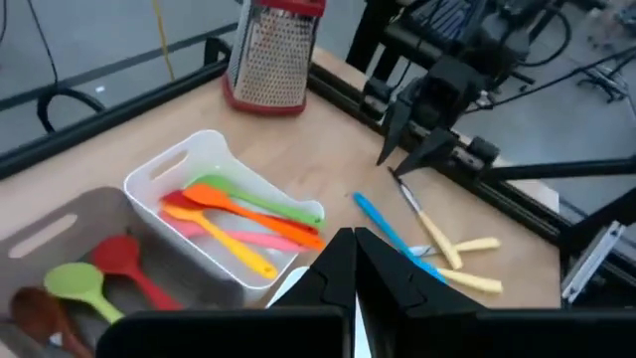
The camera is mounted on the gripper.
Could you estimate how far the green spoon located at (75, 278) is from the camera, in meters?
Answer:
Approximately 0.314 meters.
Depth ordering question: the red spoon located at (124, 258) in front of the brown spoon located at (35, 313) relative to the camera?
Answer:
No.
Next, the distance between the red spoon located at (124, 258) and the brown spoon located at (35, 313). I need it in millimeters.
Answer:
Approximately 80 millimeters.
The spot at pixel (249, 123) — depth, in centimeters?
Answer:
Approximately 57.0 centimeters.
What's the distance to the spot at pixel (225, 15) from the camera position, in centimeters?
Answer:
Approximately 273.5 centimeters.
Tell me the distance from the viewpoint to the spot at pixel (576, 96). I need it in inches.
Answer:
Approximately 146.8 inches.
